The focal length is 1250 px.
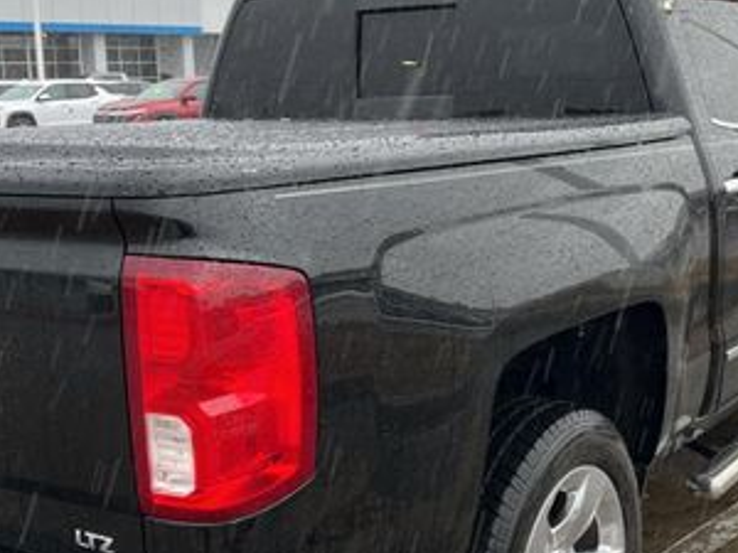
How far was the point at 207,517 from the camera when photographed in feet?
7.00

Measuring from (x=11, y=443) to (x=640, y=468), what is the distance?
1977 mm

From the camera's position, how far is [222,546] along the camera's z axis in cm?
214

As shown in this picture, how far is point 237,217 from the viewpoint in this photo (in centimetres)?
212

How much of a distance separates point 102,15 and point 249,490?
59.5 meters

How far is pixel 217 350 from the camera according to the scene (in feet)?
6.85

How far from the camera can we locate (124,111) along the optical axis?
85.3 feet

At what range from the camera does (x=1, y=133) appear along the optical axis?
9.16ft

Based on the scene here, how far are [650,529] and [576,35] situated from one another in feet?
6.16

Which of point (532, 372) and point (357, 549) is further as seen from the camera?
point (532, 372)

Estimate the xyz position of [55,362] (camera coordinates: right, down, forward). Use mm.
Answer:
(-550, 152, 2233)

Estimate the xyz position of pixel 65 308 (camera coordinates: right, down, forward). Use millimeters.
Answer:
(-523, 56, 2192)

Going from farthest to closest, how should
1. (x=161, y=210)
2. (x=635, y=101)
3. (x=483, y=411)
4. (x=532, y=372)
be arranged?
1. (x=635, y=101)
2. (x=532, y=372)
3. (x=483, y=411)
4. (x=161, y=210)

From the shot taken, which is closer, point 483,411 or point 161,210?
point 161,210

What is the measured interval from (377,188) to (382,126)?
1.27 metres

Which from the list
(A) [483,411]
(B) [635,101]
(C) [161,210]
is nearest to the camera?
(C) [161,210]

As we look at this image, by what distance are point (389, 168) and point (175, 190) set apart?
49 cm

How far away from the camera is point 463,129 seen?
3.28m

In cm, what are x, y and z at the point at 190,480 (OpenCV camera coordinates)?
(-30, 35, 213)

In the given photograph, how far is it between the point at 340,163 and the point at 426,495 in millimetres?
682

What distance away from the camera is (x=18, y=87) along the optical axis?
32066 mm

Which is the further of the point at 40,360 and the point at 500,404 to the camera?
the point at 500,404

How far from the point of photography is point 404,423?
2387mm
